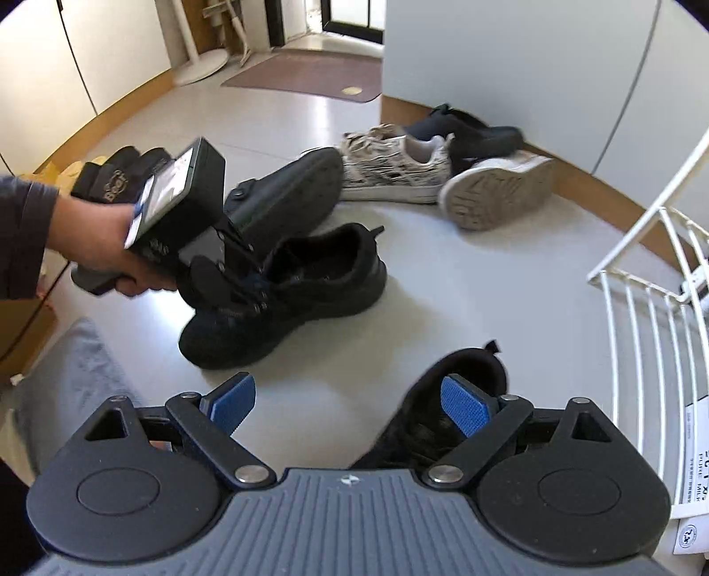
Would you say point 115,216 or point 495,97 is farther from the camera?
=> Point 495,97
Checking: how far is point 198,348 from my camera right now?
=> 15.1 in
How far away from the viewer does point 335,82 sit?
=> 34.9 in
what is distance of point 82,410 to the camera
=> 14.4 in
